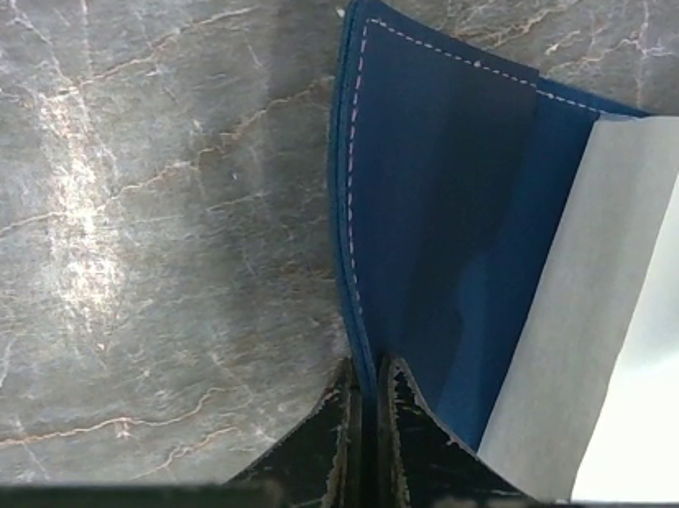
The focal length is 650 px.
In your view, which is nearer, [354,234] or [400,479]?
[400,479]

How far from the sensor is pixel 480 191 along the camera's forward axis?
152mm

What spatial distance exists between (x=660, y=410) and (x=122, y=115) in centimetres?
13.9

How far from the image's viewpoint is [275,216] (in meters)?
0.150

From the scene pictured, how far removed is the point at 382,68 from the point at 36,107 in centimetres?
7.1

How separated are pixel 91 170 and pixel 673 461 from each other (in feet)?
0.502

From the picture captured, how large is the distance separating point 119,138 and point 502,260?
93 mm

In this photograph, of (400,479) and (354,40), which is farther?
(354,40)

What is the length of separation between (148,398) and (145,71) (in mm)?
75

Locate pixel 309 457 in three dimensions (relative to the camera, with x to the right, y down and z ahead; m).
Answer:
(-0.004, 0.028, 0.088)

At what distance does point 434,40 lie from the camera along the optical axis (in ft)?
0.467

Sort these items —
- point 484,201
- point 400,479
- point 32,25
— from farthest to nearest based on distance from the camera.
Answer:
point 484,201, point 32,25, point 400,479

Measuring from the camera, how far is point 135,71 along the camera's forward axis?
0.452 ft

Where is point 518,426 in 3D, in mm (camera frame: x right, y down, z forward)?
(46, 44, 159)

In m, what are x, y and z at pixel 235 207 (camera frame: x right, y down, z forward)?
(-0.023, -0.010, 0.148)

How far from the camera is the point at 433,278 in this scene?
0.505 ft

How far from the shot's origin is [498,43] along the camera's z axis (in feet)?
0.485

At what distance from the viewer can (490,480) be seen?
7.6 centimetres

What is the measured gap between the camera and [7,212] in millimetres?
141

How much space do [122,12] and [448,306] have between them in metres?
0.096

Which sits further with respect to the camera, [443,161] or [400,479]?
[443,161]

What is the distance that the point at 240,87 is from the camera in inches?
5.58

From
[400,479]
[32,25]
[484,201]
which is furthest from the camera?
[484,201]
